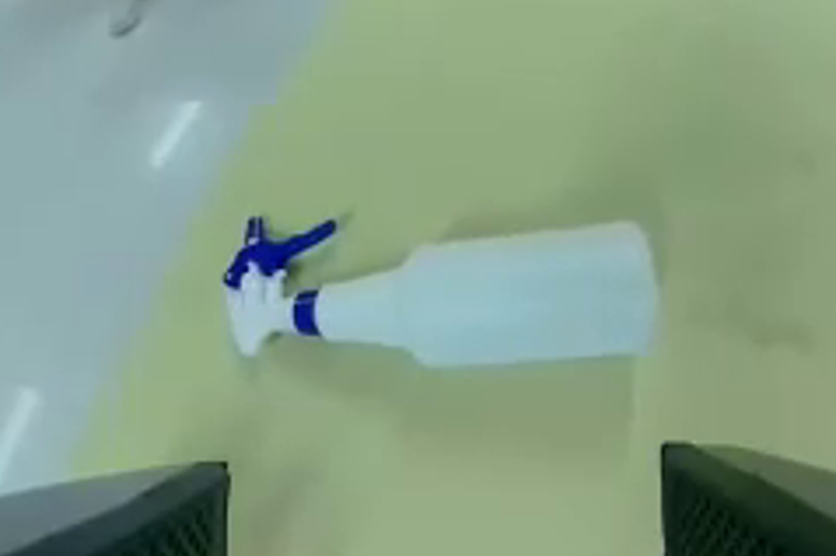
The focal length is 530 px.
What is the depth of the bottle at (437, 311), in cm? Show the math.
Physical size: about 7.7 cm
Opposite edges: (437, 368), (439, 246)
Size in the image = sqrt((439 - 437)^2 + (368 - 246)^2) = 122 px
Depth = focal length * physical size / size in the image = 530 * 7.7 / 122 = 33.5 cm
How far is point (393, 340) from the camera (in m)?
0.33
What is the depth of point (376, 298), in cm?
33.1
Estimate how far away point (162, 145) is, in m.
1.40
